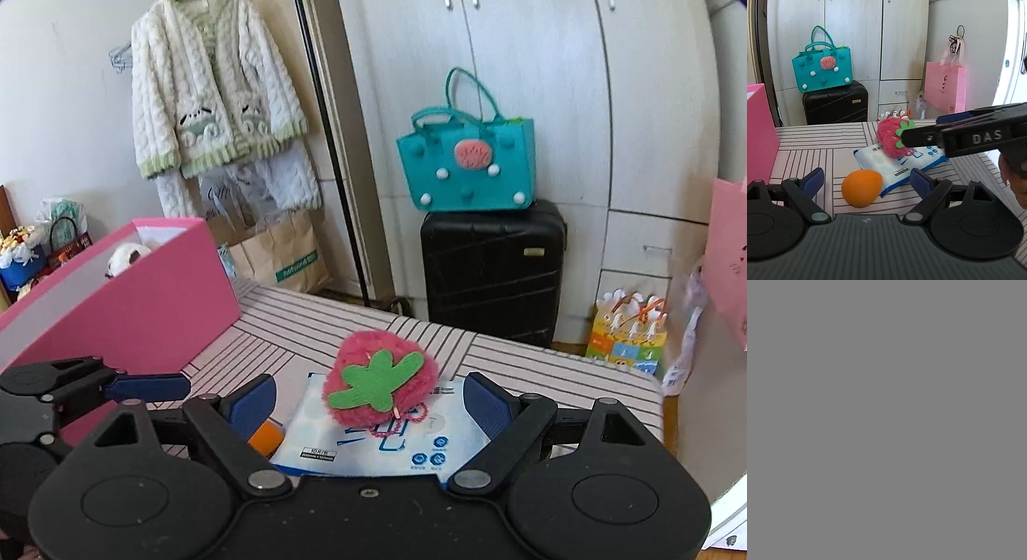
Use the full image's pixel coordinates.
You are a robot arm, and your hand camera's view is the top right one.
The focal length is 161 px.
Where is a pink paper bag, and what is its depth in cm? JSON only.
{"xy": [945, 90], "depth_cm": 78.0}
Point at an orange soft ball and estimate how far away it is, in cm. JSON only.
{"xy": [861, 188], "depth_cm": 15.9}
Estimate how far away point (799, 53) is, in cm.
77.7
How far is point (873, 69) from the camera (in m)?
0.99
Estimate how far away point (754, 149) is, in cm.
15.6
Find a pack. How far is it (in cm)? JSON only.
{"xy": [897, 161], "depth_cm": 21.6}
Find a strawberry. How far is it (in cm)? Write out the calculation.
Position in the image: (890, 137)
Edge pixels: (890, 158), (897, 117)
Span in pixels = √((897 − 890)² + (158 − 117)²) = 42 px
True span ≈ 6.1 cm
Distance = focal length × true span ÷ span in pixels = 161 × 6.1 ÷ 42 = 23.4 cm
